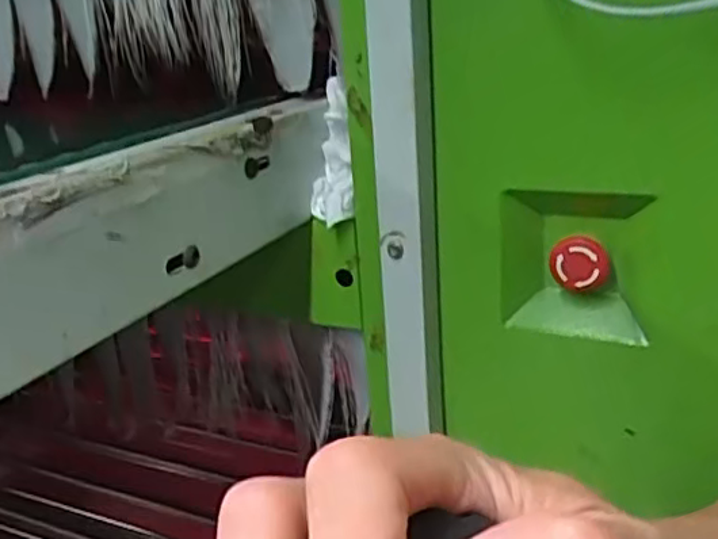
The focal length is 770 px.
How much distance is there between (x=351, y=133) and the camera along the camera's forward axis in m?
0.541

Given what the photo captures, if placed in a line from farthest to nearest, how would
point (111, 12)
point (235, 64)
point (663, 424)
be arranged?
point (111, 12), point (235, 64), point (663, 424)

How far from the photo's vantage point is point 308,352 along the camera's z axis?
0.643 metres

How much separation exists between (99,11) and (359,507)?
597 millimetres

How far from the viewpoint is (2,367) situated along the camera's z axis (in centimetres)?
34.3

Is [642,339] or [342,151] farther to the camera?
[342,151]

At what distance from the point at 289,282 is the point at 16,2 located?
37.1cm

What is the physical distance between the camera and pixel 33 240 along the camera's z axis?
0.344 m

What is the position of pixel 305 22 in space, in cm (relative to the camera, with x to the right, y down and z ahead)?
(-4.3, -19.9, 61.6)

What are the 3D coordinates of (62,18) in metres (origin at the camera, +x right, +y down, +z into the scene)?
(-0.260, -0.221, 0.672)

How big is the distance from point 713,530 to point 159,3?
0.518 metres

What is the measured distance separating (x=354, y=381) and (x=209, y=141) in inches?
10.88

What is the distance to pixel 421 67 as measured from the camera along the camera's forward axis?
0.510m

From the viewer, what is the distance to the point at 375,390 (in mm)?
606

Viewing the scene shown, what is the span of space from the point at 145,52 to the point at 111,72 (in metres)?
0.052

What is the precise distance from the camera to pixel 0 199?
33.3cm

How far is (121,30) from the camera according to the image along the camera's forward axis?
621 mm

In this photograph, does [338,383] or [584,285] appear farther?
[338,383]

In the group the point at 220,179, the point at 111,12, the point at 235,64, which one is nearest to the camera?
the point at 220,179

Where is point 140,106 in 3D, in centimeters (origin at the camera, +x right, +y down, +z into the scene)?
(-19.2, -14.3, 67.2)

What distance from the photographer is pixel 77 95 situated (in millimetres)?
697

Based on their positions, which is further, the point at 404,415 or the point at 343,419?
the point at 343,419

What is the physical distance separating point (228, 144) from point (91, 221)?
11.7 cm
